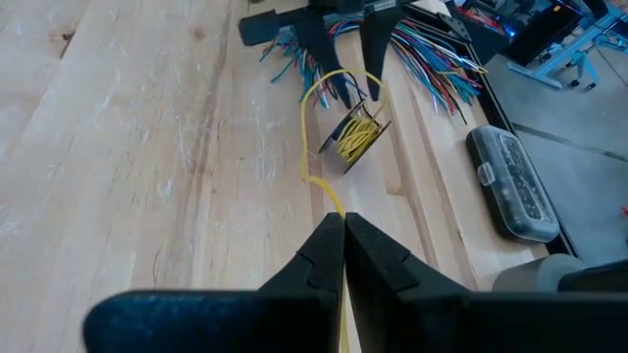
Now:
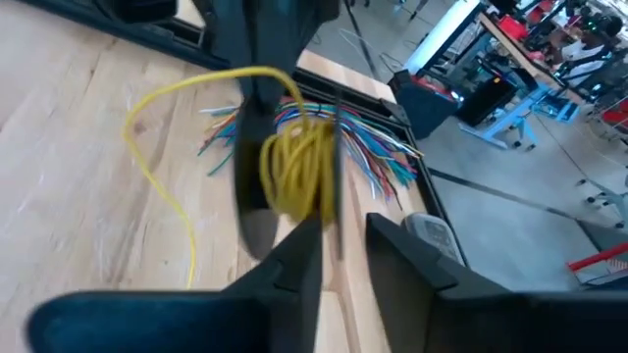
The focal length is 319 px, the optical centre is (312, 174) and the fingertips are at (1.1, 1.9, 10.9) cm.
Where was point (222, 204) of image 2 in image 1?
[287, 109]
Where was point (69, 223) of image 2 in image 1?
[149, 118]
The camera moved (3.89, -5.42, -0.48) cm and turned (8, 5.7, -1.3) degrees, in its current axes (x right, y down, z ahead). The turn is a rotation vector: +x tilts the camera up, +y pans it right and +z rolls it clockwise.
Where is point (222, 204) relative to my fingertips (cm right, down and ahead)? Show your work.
Same point in image 1: (287, 109)
Lens distortion: small
Without the rotation = (287, 109) rotated by (-8, -5.7, 1.3) degrees = (256, 153)
Disparity in y = 153 - 204 = -51 px
Pixels from centre = 153 - 174 = -21 px
Depth = (focal length × move down - pixels from centre × move ahead) / disparity = (319 × (-5.42) - (-21) × (-0.48)) / (-51) = (-1728.98 - 10.08) / (-51) = -1739.06 / (-51) = 34.1 cm
Right of the camera = (x - centre x) × depth / focal length = (222 - 312) × 34.1 / 319 = -9.6 cm
Down from the camera = (y - centre y) × depth / focal length = (204 - 174) × 34.1 / 319 = 3.2 cm
From the fingertips = (right, down, depth) - fingertips = (-9.6, 3.2, 34.1) - (1.1, 1.9, 10.9) = (-10.7, 1.3, 23.2) cm
Between the fingers? no
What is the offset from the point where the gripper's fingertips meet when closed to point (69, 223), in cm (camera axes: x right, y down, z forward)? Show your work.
Same point in image 1: (149, 118)
Lens distortion: small
Without the rotation = (149, 118) rotated by (-8, -5.7, 1.3) degrees = (111, 157)
Disparity in y = 157 - 223 = -66 px
Pixels from centre = 157 - 174 = -17 px
Depth = (focal length × move down - pixels from centre × move ahead) / disparity = (319 × (-5.42) - (-17) × (-0.48)) / (-66) = (-1728.98 - 8.16) / (-66) = -1737.14 / (-66) = 26.3 cm
Right of the camera ≈ -20.4 cm
Down from the camera ≈ 4.1 cm
From the fingertips = (right, down, depth) - fingertips = (-20.4, 4.1, 26.3) - (1.1, 1.9, 10.9) = (-21.5, 2.2, 15.4) cm
Between the fingers? no
